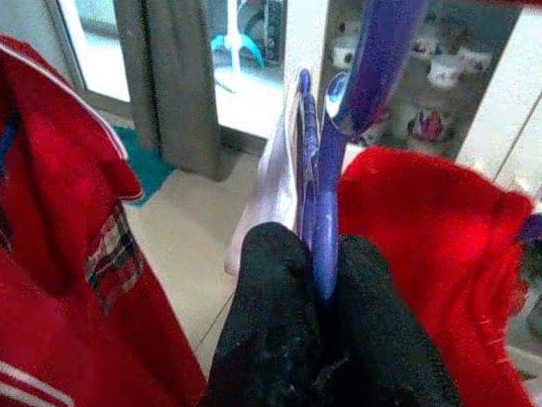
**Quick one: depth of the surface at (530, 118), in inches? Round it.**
about 22 in

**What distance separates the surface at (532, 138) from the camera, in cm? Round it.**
about 58 cm

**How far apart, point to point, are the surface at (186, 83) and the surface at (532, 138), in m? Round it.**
about 0.85 m

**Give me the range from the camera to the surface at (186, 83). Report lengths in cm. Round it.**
about 112 cm

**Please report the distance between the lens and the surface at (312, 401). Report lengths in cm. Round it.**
about 6 cm

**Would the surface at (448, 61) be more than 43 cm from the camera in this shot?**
yes

